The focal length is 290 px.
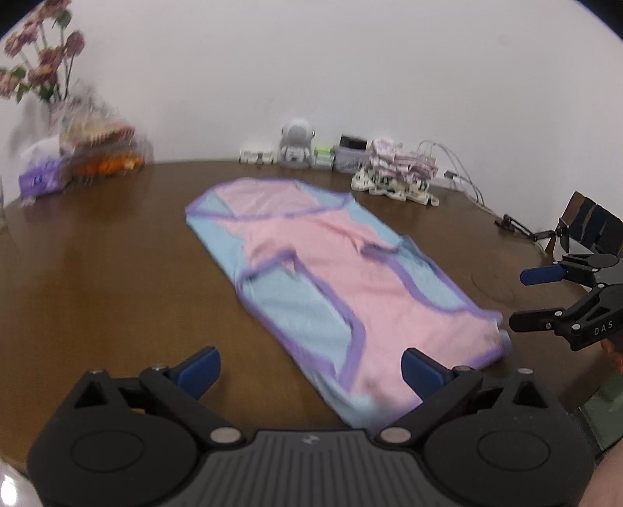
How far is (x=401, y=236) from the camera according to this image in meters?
0.444

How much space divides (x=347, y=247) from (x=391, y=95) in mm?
613

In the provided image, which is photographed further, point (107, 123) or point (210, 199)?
point (107, 123)

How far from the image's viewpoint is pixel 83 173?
20.92 inches

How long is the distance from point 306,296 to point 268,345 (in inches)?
2.82

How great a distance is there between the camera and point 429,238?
1.500 feet

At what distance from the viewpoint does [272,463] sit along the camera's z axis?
0.168 feet

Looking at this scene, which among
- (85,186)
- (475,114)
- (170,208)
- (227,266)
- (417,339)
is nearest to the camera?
(417,339)

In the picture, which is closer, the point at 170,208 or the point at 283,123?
the point at 170,208

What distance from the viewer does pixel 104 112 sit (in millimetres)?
550

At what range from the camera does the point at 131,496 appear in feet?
0.114

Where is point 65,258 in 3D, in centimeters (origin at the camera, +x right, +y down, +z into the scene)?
(-33.3, -3.0, 28.6)

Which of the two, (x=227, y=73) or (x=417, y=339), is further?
(x=227, y=73)

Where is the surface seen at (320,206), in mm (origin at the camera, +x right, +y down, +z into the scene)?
(14, -129, 489)

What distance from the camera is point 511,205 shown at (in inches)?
37.49

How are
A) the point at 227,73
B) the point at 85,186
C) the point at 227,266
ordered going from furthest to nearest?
the point at 227,73
the point at 85,186
the point at 227,266

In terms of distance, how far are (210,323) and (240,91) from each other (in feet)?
2.246

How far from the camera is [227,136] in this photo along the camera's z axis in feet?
2.337

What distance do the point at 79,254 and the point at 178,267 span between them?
0.536 feet

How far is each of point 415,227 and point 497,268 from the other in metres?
0.165

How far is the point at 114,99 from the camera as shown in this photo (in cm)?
56.3

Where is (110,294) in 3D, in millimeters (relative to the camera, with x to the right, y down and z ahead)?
(-209, 14, 250)
